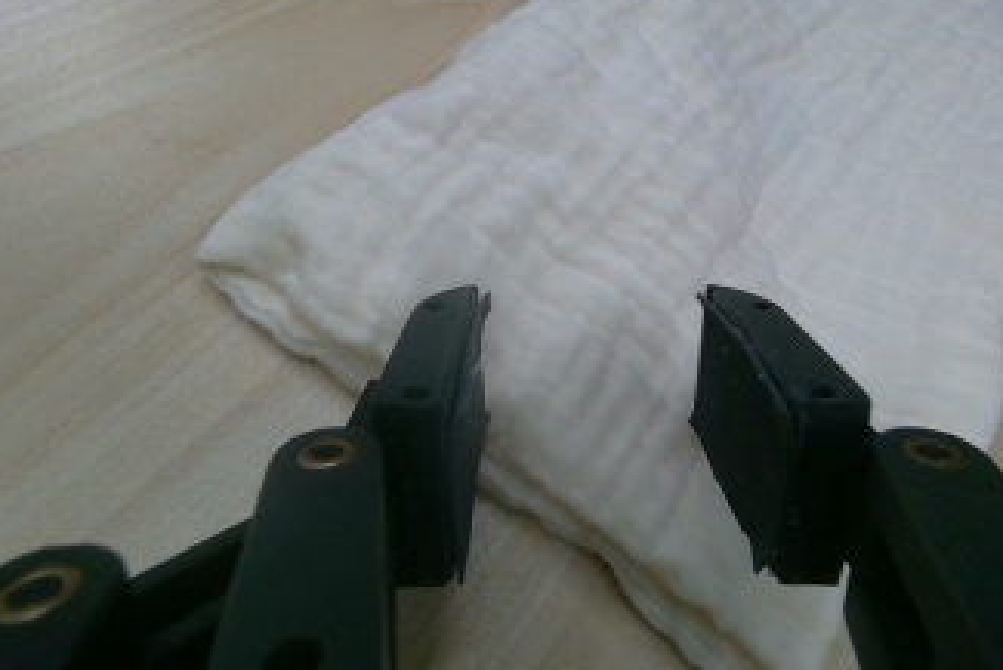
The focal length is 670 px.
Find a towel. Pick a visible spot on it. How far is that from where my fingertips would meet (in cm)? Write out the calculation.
Where the fingertips would meet: pixel (588, 338), depth ≈ 11.2 cm
Towel: pixel (766, 109), depth ≈ 17.2 cm
Forward = object depth - fingertip depth = 17.2 - 11.2 = 6.0 cm
Right of the fingertips ≈ 5.2 cm
Down from the fingertips ≈ -5.5 cm
Distance = √(forward² + right² + down²) = √(6.0² + 5.2² + (-5.5)²) = 9.7 cm
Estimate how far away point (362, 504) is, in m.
0.061
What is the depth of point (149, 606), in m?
0.061
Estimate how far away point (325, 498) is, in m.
0.062
